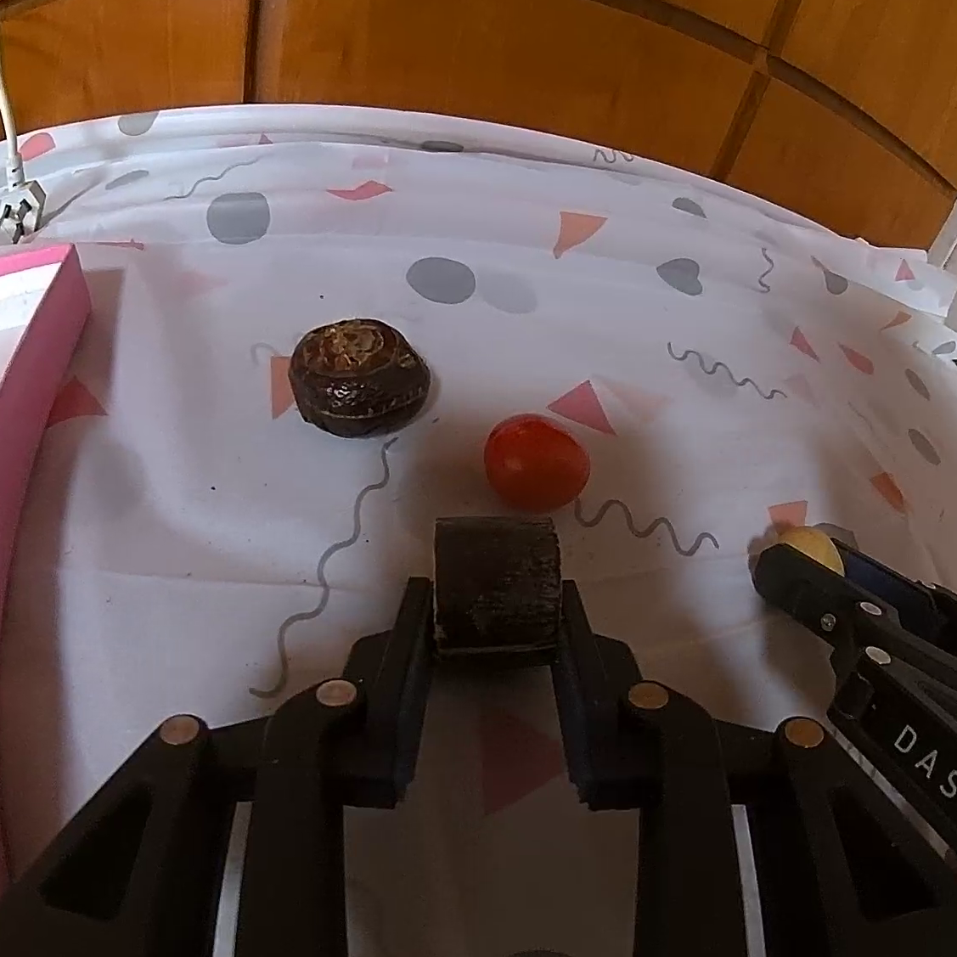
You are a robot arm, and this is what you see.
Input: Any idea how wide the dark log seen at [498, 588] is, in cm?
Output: approximately 2.6 cm
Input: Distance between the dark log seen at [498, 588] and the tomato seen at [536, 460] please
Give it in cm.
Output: approximately 4.8 cm
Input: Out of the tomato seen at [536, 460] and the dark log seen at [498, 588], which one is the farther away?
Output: the tomato
